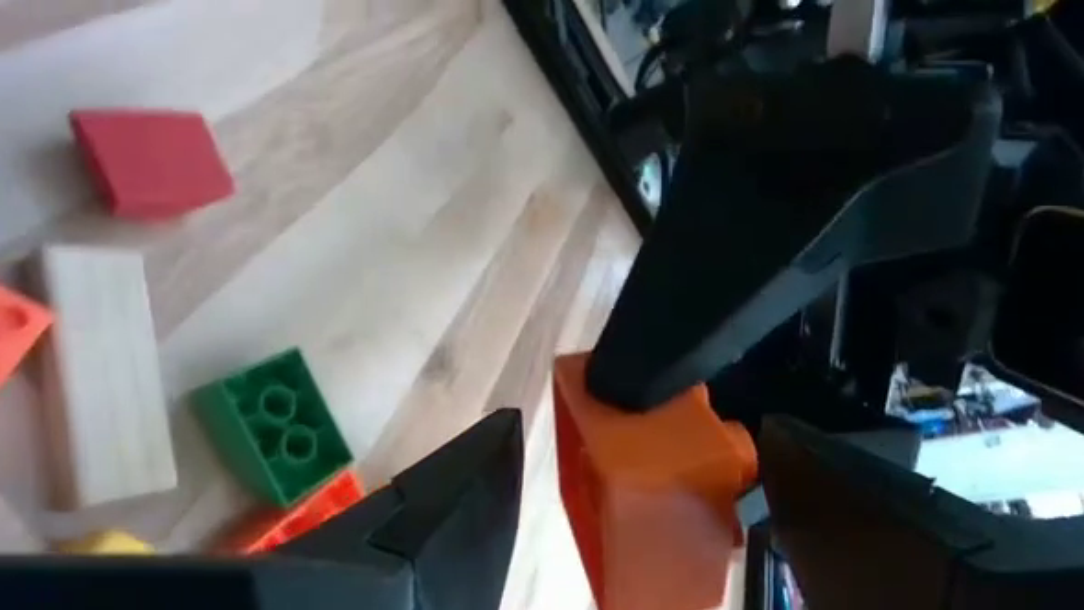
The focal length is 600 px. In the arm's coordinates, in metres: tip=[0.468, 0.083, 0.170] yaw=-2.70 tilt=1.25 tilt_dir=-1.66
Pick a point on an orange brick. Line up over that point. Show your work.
Orange brick: pixel (654, 465)
Where the gripper would land: (180, 557)
Offset right in the picture: about -0.020 m (as if seen from straight overhead; perspective puts the point's pixel right of the landing spot)
Offset up in the picture: about -0.015 m (as if seen from straight overhead; perspective puts the point's pixel above the landing spot)
Picture right, in the arm's axes = (cos(yaw), sin(yaw)) = (cos(-2.70), sin(-2.70)) = (-0.904, -0.427)
Picture up, in the arm's axes = (-sin(yaw), cos(yaw)) = (0.427, -0.904)
Move = offset right * picture right + offset up * picture up = -0.020 * (-0.904, -0.427) + (-0.015) * (0.427, -0.904) = (0.012, 0.022) m
Target = tip + move = (0.468, 0.083) + (0.012, 0.022) = (0.480, 0.105) m
Distance to move = sqrt(0.012^2 + 0.022^2) = 0.025 m
Lined up before the move (within 0.02 m)? 0.025 >= 0.02, so no
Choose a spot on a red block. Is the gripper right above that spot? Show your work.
Red block: pixel (149, 147)
Where the gripper would land: (180, 557)
Offset right in the picture: about -0.066 m
Offset up in the picture: about 0.109 m
Picture right, in the arm's axes = (cos(yaw), sin(yaw)) = (cos(-2.70), sin(-2.70)) = (-0.904, -0.427)
Picture up, in the arm's axes = (-sin(yaw), cos(yaw)) = (0.427, -0.904)
Move = offset right * picture right + offset up * picture up = -0.066 * (-0.904, -0.427) + 0.109 * (0.427, -0.904) = (0.106, -0.070) m
Target = tip + move = (0.468, 0.083) + (0.106, -0.070) = (0.574, 0.013) m
Distance to move = sqrt(0.106^2 + (-0.070)^2) = 0.127 m
Lined up (within 0.02 m)? 0.127 >= 0.02, so no
